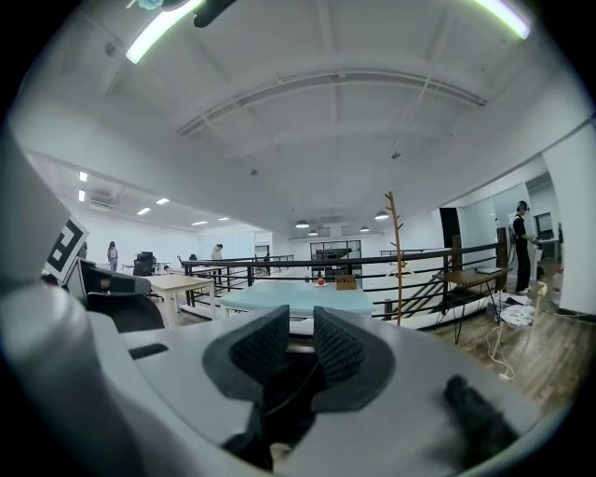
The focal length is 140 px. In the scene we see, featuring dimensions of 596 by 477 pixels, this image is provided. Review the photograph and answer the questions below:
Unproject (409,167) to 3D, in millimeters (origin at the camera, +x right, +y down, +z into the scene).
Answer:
(3524, -2287, 3619)

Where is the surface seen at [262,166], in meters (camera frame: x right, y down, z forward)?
(-1.154, -2.135, 3.869)

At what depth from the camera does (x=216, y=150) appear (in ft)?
9.467

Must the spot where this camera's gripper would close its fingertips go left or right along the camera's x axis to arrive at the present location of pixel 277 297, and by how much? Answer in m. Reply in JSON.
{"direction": "left", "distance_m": 0.195}

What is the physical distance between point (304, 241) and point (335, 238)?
1928 mm

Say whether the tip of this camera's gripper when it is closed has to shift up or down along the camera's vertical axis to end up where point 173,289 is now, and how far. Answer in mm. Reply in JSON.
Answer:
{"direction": "down", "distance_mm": 602}

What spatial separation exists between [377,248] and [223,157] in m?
8.585

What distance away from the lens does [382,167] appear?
384.0cm

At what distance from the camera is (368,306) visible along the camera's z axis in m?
0.863

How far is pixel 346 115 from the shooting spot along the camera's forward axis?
2.250 meters

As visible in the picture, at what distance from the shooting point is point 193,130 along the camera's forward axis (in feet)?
6.392

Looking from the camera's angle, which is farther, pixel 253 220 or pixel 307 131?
pixel 253 220

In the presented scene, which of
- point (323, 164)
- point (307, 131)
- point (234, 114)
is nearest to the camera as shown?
point (234, 114)

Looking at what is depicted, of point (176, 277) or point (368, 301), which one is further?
point (176, 277)

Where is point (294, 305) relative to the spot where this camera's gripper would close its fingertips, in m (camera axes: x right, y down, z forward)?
(-0.038, 0.456, 0.893)

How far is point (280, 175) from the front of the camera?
14.447 ft

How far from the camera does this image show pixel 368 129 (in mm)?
2486

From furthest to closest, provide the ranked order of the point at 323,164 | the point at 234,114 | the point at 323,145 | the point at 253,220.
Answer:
1. the point at 253,220
2. the point at 323,164
3. the point at 323,145
4. the point at 234,114

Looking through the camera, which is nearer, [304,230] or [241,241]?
[241,241]

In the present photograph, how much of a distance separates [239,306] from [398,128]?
4.250 m

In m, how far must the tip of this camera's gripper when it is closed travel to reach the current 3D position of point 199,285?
2.305

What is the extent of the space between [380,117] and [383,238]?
23.322 feet

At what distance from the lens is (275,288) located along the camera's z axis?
150.9 centimetres

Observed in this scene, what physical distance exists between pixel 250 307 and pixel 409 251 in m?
6.871

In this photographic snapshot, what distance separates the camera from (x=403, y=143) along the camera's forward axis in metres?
2.739

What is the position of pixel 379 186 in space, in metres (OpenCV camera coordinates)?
(3.101, -2.003, 4.950)

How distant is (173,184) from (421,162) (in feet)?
21.244
